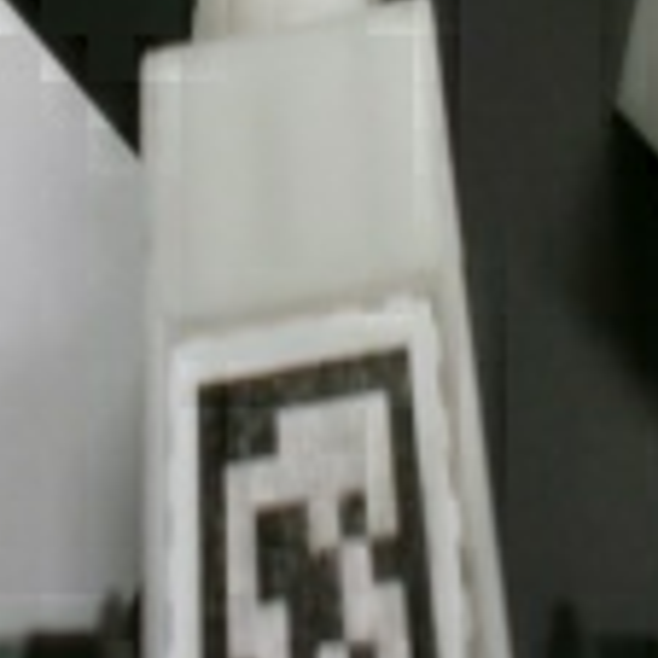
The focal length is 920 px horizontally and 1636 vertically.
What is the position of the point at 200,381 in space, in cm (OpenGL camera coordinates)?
(-1.2, -0.3, -8.3)

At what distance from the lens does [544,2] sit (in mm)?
130

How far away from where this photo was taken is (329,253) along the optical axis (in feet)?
0.28

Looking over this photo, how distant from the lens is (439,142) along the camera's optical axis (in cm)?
8.9

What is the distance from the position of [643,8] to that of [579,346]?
2.5 cm

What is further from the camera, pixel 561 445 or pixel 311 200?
pixel 561 445

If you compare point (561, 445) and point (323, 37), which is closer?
point (323, 37)

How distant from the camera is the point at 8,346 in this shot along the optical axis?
12.0 cm

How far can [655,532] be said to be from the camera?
10.9cm

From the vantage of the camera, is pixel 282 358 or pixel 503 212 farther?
pixel 503 212

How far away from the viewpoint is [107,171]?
12.7 cm

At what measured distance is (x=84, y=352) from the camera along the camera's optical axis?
0.391 feet

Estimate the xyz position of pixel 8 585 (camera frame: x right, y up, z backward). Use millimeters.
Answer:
(-39, -17, -111)

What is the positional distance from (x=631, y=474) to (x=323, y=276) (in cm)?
4.6

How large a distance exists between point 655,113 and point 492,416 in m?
0.03

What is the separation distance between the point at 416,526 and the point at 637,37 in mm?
58

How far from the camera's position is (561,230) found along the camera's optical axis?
12.1cm

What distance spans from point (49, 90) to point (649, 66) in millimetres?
82

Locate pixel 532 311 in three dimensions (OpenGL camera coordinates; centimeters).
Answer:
(2.6, 0.1, -11.8)

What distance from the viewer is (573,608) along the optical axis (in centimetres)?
10.6

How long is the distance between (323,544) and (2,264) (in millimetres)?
65
